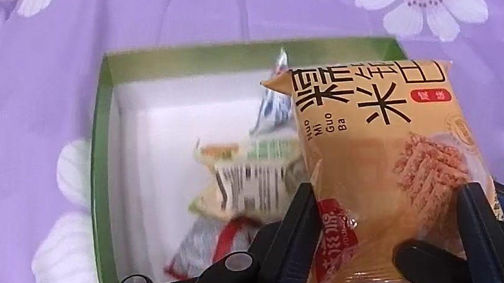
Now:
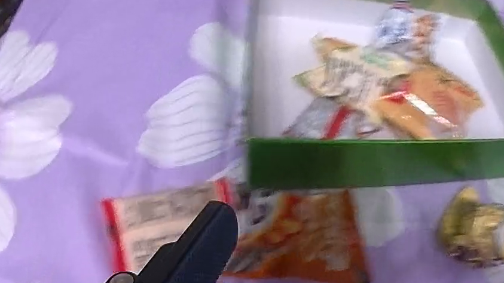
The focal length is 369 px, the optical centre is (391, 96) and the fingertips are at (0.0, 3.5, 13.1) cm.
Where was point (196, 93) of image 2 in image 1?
[71, 236]
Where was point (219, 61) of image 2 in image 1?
[86, 192]
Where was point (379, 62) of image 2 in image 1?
[272, 152]
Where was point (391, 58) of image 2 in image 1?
[284, 140]
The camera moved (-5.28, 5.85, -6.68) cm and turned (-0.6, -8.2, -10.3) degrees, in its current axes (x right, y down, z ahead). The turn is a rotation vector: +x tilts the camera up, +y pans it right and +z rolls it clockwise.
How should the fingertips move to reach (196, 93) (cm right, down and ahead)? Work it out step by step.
Match in image 1: (71, 236)
Lens distortion: too large to triangulate
Depth ≈ 26.9 cm
Right of the camera ≈ -15.8 cm
Down from the camera ≈ -0.3 cm
Offset = (right, down, depth) − fingertips = (-15.8, -0.3, 26.9) − (0.0, 3.5, 13.1) = (-15.8, -3.8, 13.8) cm
Between the fingers? no
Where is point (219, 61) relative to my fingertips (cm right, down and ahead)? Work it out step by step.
Match in image 1: (86, 192)
Lens distortion: too large to triangulate
Depth ≈ 29.7 cm
Right of the camera ≈ -15.0 cm
Down from the camera ≈ -3.1 cm
Offset = (right, down, depth) − fingertips = (-15.0, -3.1, 29.7) − (0.0, 3.5, 13.1) = (-15.0, -6.6, 16.6) cm
Between the fingers? no
